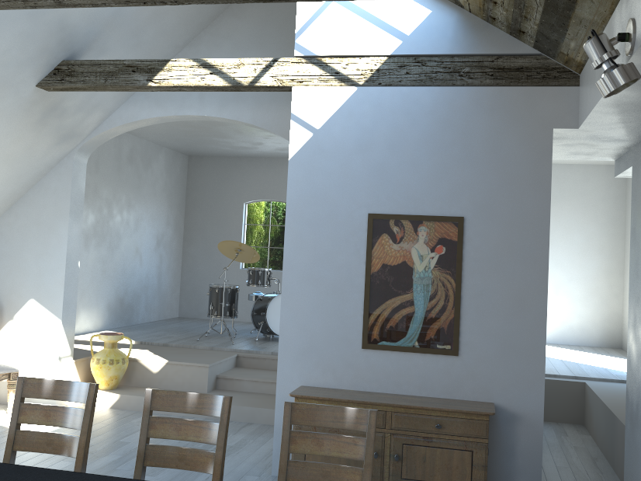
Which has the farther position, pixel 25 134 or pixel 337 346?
pixel 25 134

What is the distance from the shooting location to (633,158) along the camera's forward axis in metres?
5.61

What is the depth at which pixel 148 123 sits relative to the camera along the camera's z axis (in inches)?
292

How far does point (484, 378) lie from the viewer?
5128 mm

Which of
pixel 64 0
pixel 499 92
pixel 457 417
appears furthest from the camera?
pixel 499 92

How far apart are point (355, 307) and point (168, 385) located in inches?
132

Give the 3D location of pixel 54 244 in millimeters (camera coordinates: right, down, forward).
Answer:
(-2822, 39, 7398)

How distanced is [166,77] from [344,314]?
2.49 metres

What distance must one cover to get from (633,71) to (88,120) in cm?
552

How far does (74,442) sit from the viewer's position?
143 inches

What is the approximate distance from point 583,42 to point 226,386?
5.39 metres

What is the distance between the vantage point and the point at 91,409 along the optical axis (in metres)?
3.65

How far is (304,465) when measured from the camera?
338 centimetres

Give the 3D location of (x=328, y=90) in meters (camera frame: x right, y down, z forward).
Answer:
(0.07, -1.20, 5.47)

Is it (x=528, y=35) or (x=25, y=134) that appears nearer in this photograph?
(x=528, y=35)

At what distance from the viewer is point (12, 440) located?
146 inches

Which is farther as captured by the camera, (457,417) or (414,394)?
(414,394)

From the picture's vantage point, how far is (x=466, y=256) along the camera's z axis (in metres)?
5.19

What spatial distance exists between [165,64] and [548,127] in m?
3.17

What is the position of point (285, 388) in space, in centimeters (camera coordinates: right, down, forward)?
(-28, 117, 547)

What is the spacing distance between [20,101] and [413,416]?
4312 mm

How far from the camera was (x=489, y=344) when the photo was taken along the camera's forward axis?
5127 mm

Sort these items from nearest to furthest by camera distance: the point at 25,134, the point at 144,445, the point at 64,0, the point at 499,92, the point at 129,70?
1. the point at 144,445
2. the point at 64,0
3. the point at 499,92
4. the point at 129,70
5. the point at 25,134
